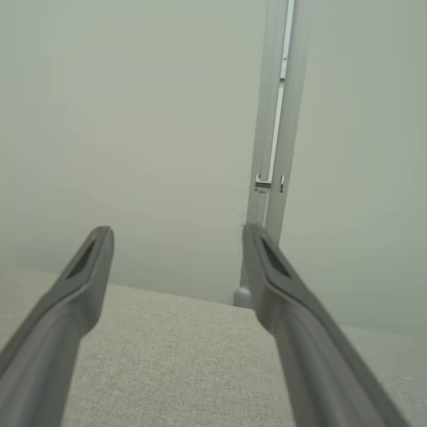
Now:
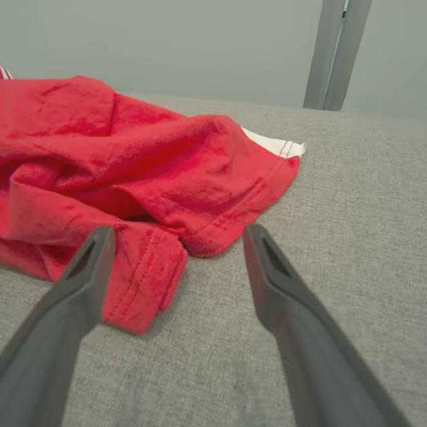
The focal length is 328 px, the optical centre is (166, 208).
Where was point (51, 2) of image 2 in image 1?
[28, 185]
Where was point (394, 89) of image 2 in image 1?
[312, 277]
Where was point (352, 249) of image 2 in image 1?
out of view
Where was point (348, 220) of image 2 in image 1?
out of view
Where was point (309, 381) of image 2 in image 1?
on the gripper
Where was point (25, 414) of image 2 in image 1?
on the gripper
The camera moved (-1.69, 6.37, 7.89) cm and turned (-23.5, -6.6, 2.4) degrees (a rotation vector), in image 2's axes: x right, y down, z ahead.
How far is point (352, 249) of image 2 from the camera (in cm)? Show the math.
Match in image 1: out of view, so can't triangulate
Depth ≈ 19.1 cm
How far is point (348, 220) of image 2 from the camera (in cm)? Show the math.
Match in image 1: out of view, so can't triangulate
Depth ≈ 20.9 cm
